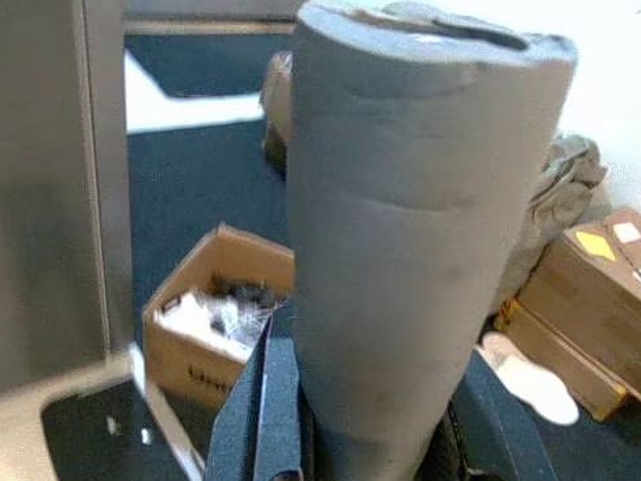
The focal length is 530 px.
Question: How much distance separates the camera from the surface at (490, 339)?
Answer: 1279 mm

Question: How far away does the surface at (172, 434) sit from the point where this was shot?
Answer: 952 mm

Question: Is the surface at (149, 312) nearer the camera than the surface at (96, 139), or is it the reverse?
Answer: the surface at (96, 139)

Question: What is the distance between the surface at (346, 335) and the surface at (172, 434), measured point to point?
Answer: 989 mm

